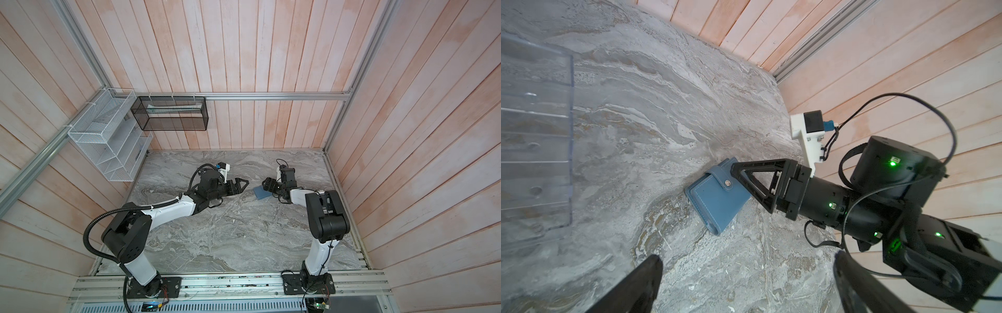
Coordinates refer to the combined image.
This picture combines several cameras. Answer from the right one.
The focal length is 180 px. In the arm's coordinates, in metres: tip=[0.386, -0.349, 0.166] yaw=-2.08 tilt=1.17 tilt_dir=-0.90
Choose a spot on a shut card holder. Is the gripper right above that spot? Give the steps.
Shut card holder: at (714, 203)
Where the gripper would land: (648, 271)
Gap right in the image ~ 0.060 m
Gap up in the image ~ 0.077 m
Image right, in the arm's axes = (cos(yaw), sin(yaw)) = (cos(-2.08), sin(-2.08)) = (-0.487, -0.873)
Image up, in the arm's axes = (-sin(yaw), cos(yaw)) = (0.873, -0.487)
Move = gap right * image right + gap up * image up = 0.060 * (-0.487, -0.873) + 0.077 * (0.873, -0.487) = (0.038, -0.090) m
Target = tip + move = (0.386, -0.349) + (0.038, -0.090) = (0.424, -0.439) m
Distance to move = sqrt(0.038**2 + (-0.090)**2) = 0.098 m
Lined up (within 0.02 m)? 0.098 >= 0.02, so no
